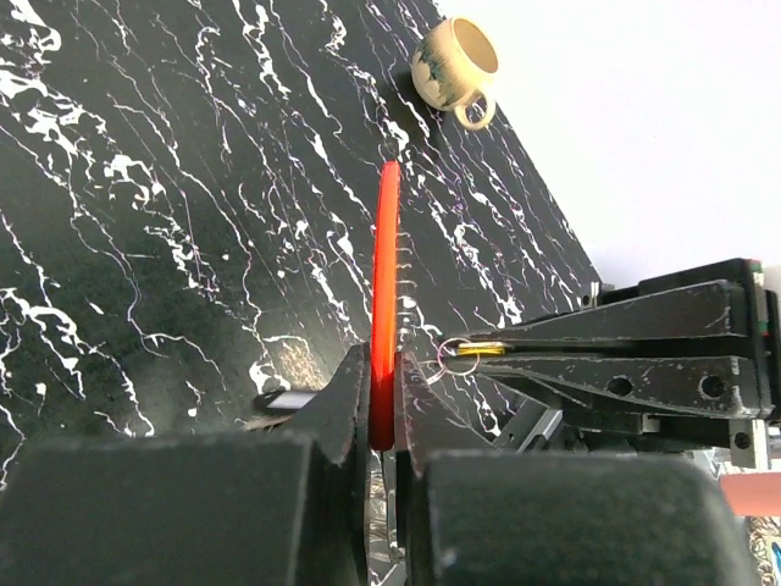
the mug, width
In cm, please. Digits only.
10.0

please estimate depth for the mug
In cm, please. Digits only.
55.9

